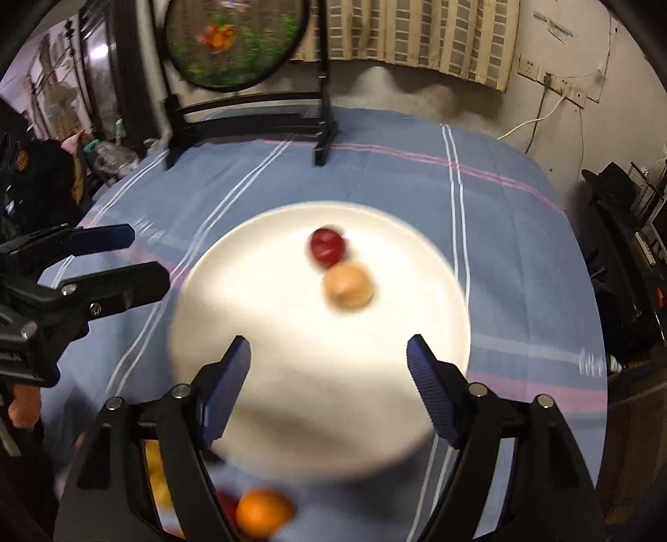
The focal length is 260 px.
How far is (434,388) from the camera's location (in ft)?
0.274

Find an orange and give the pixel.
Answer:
(262, 513)

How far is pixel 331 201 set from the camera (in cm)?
32.3

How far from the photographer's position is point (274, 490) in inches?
5.47

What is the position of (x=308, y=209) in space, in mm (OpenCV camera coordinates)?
(-23, -67, 269)

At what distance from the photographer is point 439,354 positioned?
0.188m

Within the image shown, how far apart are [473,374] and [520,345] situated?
62mm

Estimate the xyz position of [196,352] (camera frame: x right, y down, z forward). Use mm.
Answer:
(-116, 70, 194)

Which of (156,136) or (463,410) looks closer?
(463,410)

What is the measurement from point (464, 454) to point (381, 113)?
61.0 centimetres

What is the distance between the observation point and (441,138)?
1.348ft

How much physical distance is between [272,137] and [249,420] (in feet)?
1.593

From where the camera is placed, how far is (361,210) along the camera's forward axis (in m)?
0.264

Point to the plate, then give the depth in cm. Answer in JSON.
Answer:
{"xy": [233, 308], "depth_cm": 23.2}

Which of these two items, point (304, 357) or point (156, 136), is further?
point (156, 136)

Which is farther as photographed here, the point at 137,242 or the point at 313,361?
the point at 137,242

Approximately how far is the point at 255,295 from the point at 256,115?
0.367m

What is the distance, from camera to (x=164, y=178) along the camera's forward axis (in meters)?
0.404

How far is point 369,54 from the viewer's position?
2.240 ft
